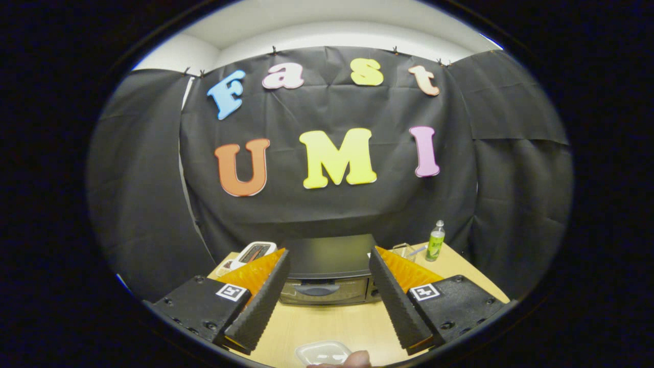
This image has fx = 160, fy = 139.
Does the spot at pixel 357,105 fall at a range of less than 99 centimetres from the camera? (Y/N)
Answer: Y
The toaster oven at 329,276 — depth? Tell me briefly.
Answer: The depth of the toaster oven at 329,276 is 34.4 centimetres.
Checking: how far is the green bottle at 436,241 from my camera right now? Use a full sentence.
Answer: The green bottle at 436,241 has a depth from the camera of 51.9 centimetres.
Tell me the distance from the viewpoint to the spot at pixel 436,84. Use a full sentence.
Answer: As far as I can tell, the spot at pixel 436,84 is 72.1 centimetres from the camera.
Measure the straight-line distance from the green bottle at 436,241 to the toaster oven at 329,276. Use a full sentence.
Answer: The direct distance between the green bottle at 436,241 and the toaster oven at 329,276 works out to 45.4 centimetres.
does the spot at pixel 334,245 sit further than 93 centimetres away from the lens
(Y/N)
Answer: N
